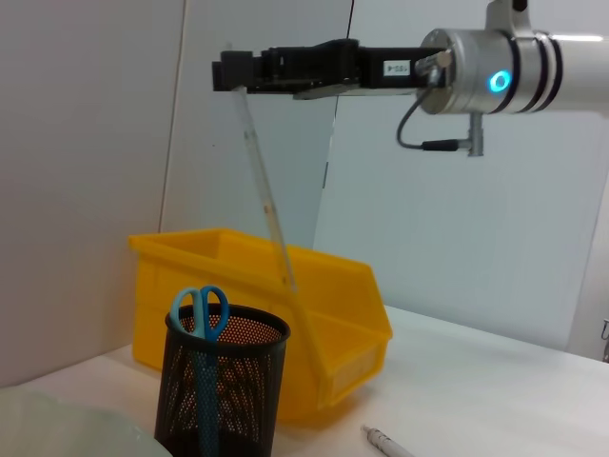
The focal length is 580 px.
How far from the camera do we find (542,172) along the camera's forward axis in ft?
2.64

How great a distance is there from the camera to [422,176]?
877 mm

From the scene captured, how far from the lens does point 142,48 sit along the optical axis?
52.9cm

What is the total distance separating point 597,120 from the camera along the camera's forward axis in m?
0.77

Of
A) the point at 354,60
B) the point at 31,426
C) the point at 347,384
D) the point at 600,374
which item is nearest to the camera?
the point at 31,426

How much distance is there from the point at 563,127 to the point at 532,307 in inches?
9.90

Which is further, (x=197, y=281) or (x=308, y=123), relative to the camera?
(x=308, y=123)

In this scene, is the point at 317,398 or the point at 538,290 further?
the point at 538,290

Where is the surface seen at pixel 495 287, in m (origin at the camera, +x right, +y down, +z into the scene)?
(0.285, 0.082, 0.842)

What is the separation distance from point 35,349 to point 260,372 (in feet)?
0.77

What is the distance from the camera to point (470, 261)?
855 mm

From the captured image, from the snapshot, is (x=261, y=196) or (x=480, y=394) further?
(x=261, y=196)

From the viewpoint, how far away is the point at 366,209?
36.15 inches

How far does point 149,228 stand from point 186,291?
0.681 feet

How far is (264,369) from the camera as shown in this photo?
1.189 ft

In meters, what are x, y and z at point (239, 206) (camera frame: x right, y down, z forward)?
(-0.074, -0.030, 0.728)

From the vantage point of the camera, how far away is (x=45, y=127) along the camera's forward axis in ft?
1.49

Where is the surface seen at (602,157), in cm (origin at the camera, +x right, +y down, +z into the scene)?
(40.3, -9.6, 77.4)

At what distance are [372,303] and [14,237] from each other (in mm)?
315

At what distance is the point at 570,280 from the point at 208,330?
590 mm

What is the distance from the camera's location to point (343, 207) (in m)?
0.93

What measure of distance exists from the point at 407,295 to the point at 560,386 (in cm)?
27.7

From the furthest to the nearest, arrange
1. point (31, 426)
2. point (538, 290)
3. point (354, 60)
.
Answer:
point (538, 290) → point (354, 60) → point (31, 426)
